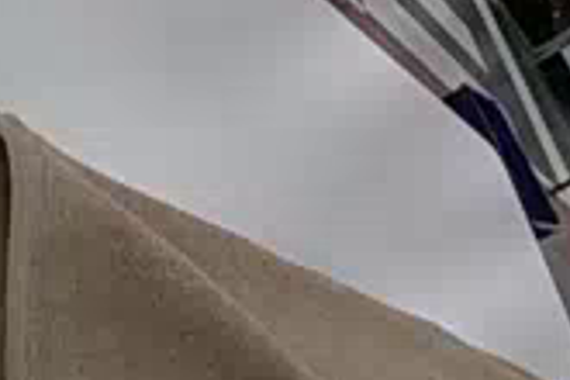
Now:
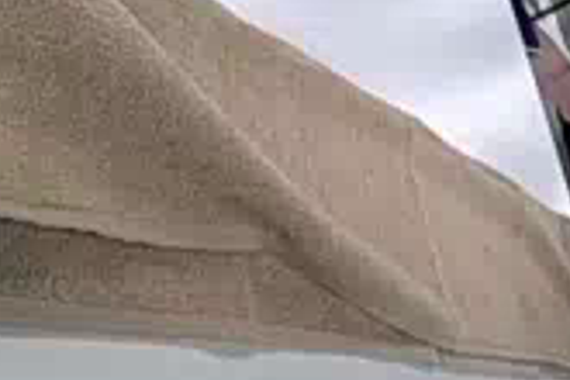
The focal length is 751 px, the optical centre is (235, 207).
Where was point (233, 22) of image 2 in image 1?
[275, 261]
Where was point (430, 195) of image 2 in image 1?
out of view
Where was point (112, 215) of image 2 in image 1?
out of view
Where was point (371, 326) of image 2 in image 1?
out of view
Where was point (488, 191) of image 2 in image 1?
out of view
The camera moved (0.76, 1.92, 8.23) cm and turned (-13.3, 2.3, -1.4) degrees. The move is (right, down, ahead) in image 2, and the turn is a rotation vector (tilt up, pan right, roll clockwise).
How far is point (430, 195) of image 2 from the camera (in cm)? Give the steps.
Match in image 1: out of view, so can't triangulate
Depth by eye ≈ 50.4 cm
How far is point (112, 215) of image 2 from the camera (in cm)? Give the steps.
Match in image 1: out of view, so can't triangulate
Depth by eye ≈ 27.1 cm
